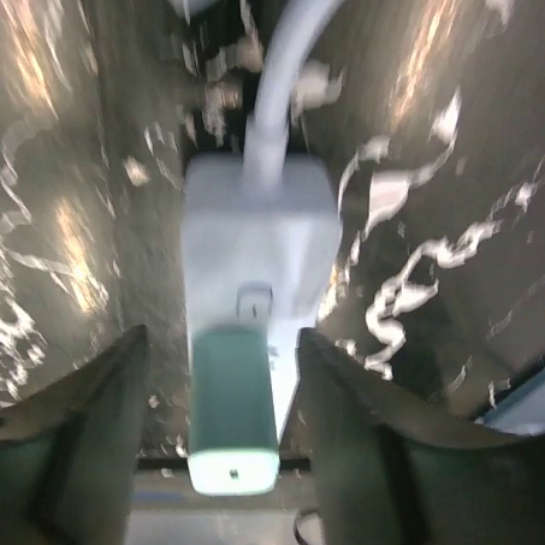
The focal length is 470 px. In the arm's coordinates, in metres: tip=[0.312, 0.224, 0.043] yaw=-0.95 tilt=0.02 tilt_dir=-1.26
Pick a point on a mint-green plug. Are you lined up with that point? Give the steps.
Mint-green plug: pixel (232, 420)
Where the gripper would land: (222, 336)
Error right in the picture ≈ 0.002 m
Error up in the picture ≈ -0.003 m
Picture right, in the arm's axes = (cos(yaw), sin(yaw)) = (cos(-0.95), sin(-0.95)) = (0.582, -0.813)
Picture up, in the arm's axes = (-sin(yaw), cos(yaw)) = (0.813, 0.582)
Move = error right * picture right + error up * picture up = 0.002 * (0.582, -0.813) + (-0.003) * (0.813, 0.582) = (-0.001, -0.003) m
Goal = tip + move = (0.312, 0.224) + (-0.001, -0.003) = (0.311, 0.221) m
Distance to move = sqrt((-0.001)^2 + (-0.003)^2) = 0.003 m
Lined up (within 0.02 m)? 0.003 < 0.02, so yes
